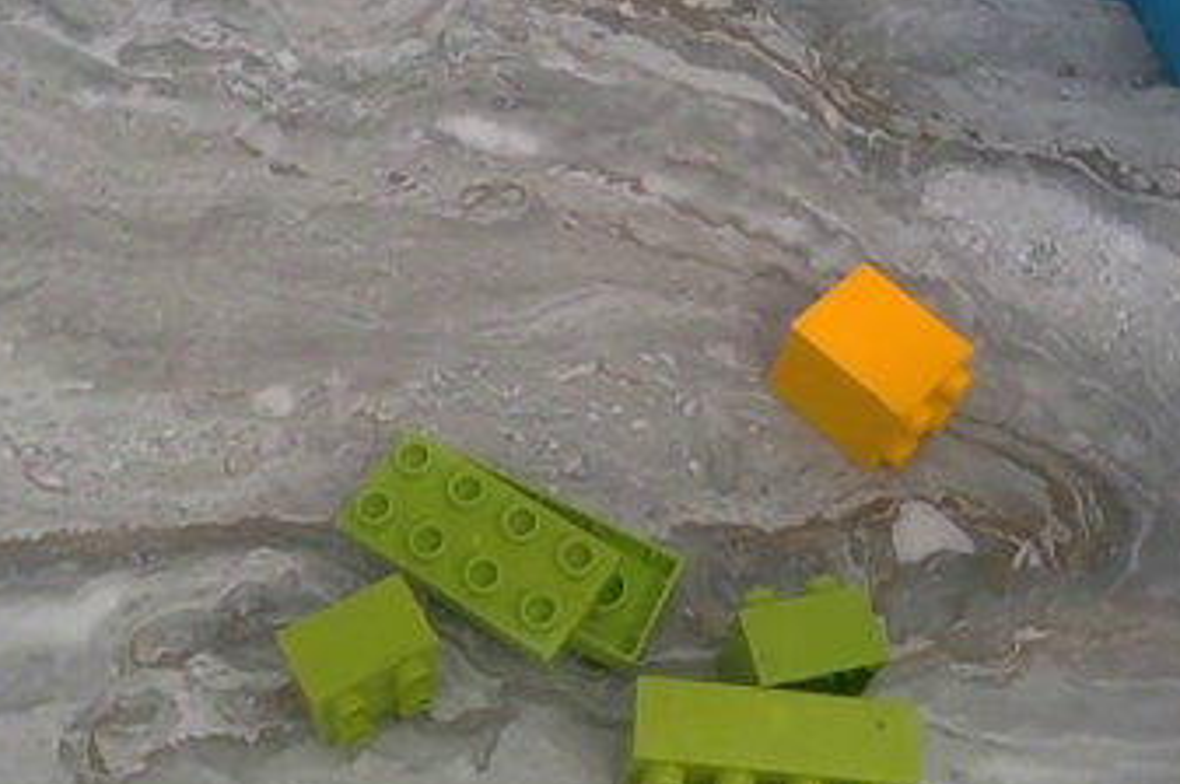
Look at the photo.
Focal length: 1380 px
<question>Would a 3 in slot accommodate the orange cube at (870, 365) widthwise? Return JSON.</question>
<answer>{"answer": true}</answer>
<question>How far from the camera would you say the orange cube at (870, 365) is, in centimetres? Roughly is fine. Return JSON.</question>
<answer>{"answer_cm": 36}</answer>
